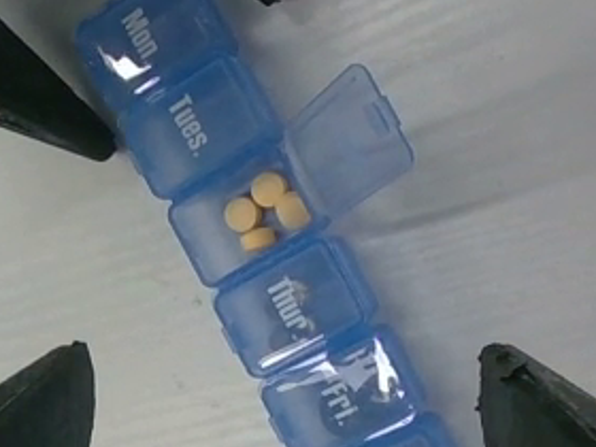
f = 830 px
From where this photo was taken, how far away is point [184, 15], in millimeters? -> About 226 millimeters from the camera.
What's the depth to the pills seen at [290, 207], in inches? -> It's roughly 8.8 inches from the lens.
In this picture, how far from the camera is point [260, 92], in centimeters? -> The camera is 22.7 centimeters from point [260, 92].
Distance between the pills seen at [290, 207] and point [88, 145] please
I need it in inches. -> I'd say 2.6 inches.
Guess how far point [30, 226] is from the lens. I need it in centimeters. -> Close to 26.9 centimeters.
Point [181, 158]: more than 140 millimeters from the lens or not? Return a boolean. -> true
